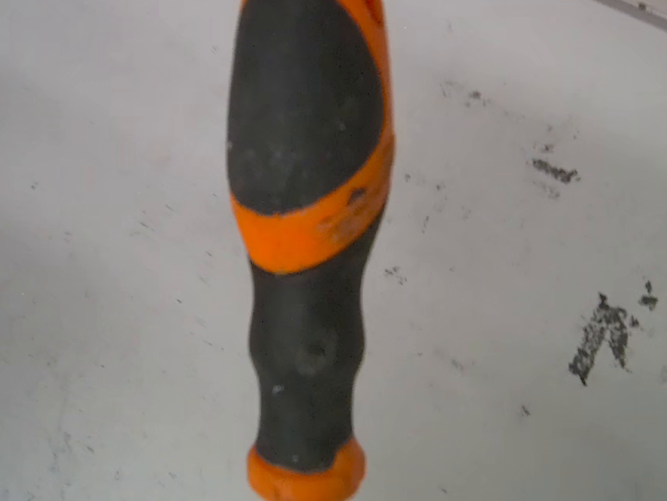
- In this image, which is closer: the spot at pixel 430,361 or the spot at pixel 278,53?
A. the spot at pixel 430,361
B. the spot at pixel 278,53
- B. the spot at pixel 278,53
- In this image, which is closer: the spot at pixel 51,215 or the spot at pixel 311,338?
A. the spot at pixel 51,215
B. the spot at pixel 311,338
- B. the spot at pixel 311,338
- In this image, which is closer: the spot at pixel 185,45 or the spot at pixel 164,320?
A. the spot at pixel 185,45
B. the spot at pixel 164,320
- B. the spot at pixel 164,320
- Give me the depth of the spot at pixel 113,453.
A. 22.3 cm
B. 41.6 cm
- A. 22.3 cm
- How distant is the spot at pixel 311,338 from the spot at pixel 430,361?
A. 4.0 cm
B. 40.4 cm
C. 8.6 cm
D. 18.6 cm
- D. 18.6 cm
